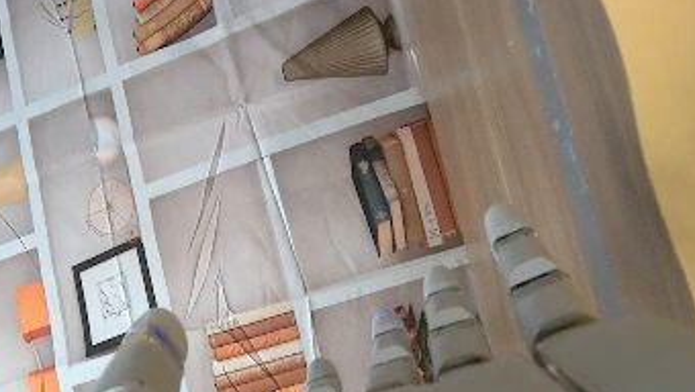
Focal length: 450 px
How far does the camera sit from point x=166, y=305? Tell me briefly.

Roughly 47.7 cm from the viewpoint.

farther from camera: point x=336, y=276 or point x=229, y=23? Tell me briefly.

I think point x=229, y=23.

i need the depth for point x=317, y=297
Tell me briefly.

I'd say 46.5 cm.

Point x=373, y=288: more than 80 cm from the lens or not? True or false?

false

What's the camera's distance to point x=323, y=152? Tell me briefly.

The camera is 51.1 cm from point x=323, y=152.

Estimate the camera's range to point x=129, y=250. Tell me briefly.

Point x=129, y=250 sits about 50.3 cm away.

